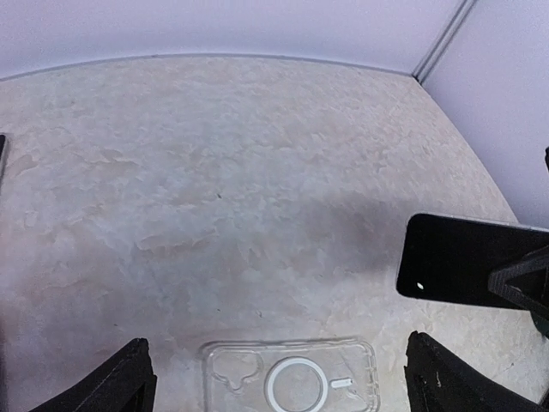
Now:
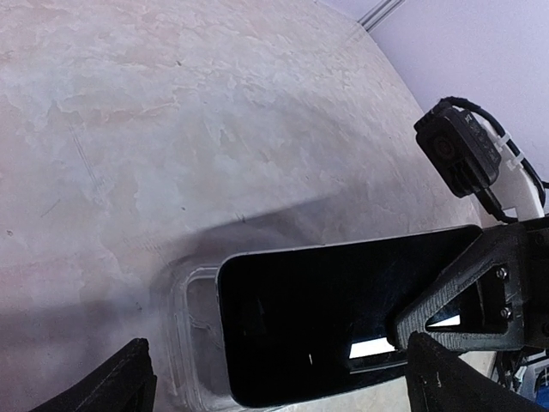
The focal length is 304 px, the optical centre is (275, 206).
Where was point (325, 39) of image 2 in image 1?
[365, 117]
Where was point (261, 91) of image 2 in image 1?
[287, 204]
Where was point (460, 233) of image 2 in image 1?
moved
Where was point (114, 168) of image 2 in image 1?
[175, 286]
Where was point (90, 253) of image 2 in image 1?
[161, 337]
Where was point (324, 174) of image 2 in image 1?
[339, 269]
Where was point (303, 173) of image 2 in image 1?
[317, 272]
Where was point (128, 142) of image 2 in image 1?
[183, 267]
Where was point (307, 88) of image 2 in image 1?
[335, 187]
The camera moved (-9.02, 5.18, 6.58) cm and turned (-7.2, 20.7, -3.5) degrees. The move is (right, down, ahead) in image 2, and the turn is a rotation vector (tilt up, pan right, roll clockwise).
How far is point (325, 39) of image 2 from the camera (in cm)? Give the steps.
Match in image 1: (365, 117)
Lens distortion: too large to triangulate
Depth ~ 41.0 cm
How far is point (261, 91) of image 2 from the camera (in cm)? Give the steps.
Match in image 1: (287, 204)
Lens distortion: too large to triangulate
Depth ~ 24.4 cm
